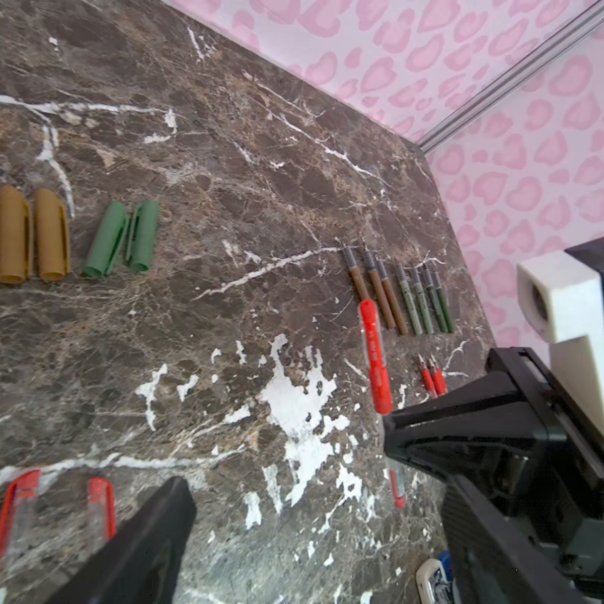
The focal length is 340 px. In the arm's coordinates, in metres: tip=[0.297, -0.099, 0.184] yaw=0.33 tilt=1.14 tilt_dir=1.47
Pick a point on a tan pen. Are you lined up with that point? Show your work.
Tan pen: at (368, 256)
Where the gripper would land if lowered vertically: (122, 498)
Offset right in the image ≈ 0.255 m
Offset up in the image ≈ 0.287 m
Image right, in the arm's axes = (cos(yaw), sin(yaw)) = (cos(0.33), sin(0.33)) = (0.946, 0.324)
Image up, in the arm's axes = (-sin(yaw), cos(yaw)) = (-0.324, 0.946)
Move = offset right · image right + offset up · image up = 0.255 · (0.946, 0.324) + 0.287 · (-0.324, 0.946) = (0.148, 0.354) m
Target = tip + move = (0.297, -0.099) + (0.148, 0.354) = (0.445, 0.255) m
Length of the move = √(0.148² + 0.354²) = 0.384 m
Lined up (within 0.02 m)? 0.384 ≥ 0.02, so no
